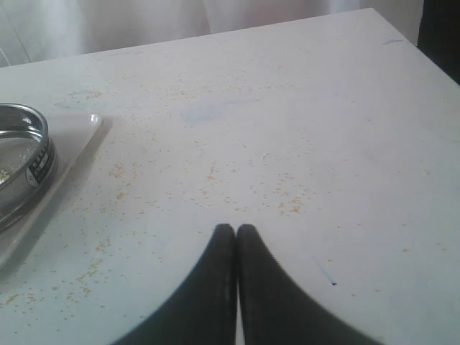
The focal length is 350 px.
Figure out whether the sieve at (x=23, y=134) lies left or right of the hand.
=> left
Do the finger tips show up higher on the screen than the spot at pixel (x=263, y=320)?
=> yes
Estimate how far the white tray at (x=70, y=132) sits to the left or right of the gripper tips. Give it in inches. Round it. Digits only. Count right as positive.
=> -8
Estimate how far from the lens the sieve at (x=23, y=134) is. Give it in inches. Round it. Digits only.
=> 18
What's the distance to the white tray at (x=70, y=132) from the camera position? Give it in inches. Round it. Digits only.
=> 18
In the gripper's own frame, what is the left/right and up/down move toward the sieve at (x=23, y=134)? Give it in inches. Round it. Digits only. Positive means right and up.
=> (-10, -2)
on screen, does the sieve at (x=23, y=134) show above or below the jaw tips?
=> above
